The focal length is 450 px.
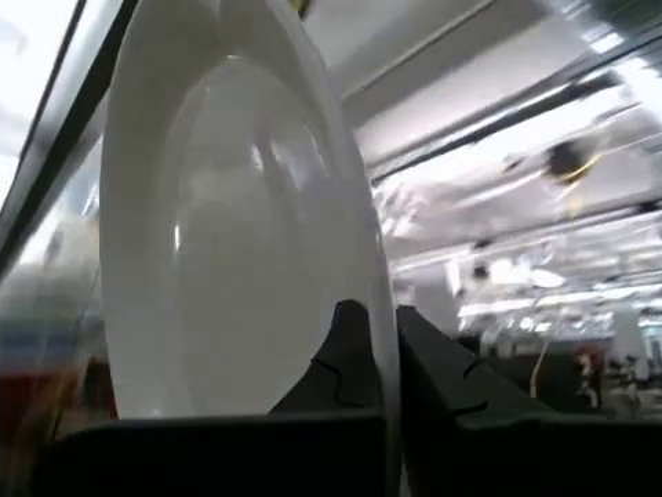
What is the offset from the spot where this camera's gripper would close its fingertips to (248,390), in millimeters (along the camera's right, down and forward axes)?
(-45, 33, 55)

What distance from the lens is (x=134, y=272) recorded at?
212mm

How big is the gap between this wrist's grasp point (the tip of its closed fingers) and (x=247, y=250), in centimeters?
8.5

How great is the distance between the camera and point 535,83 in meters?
2.466

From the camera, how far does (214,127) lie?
0.183 metres

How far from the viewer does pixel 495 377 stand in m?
0.068

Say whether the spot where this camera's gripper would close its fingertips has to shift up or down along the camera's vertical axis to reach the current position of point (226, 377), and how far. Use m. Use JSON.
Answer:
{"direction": "down", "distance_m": 0.031}

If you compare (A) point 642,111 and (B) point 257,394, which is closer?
(B) point 257,394

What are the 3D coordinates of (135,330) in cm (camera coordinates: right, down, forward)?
(-9.0, 3.8, 20.7)

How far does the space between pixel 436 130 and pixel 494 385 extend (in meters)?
3.114

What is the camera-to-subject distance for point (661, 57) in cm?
205.1

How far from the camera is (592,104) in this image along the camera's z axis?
2.465m

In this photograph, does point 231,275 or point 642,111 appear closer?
point 231,275

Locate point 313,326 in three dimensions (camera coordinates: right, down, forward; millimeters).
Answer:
(-5, 25, 143)

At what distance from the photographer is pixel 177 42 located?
0.175 meters

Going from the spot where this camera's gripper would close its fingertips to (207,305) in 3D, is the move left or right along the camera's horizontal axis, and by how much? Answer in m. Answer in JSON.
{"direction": "left", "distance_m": 0.067}

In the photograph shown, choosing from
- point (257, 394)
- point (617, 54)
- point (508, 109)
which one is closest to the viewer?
point (257, 394)

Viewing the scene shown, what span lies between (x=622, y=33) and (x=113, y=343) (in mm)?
2575

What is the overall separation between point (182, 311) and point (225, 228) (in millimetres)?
45

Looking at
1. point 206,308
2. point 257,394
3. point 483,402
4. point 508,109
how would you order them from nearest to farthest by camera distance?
point 483,402 → point 257,394 → point 206,308 → point 508,109

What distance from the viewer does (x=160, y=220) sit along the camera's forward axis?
0.213 meters

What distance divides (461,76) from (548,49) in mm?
476

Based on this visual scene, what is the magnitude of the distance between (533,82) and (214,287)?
8.970 feet

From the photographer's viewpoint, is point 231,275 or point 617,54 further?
point 617,54

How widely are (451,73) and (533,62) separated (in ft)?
1.430

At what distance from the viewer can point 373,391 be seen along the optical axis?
0.211 feet

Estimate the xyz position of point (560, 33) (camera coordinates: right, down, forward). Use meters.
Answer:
(1.132, -1.057, 2.140)
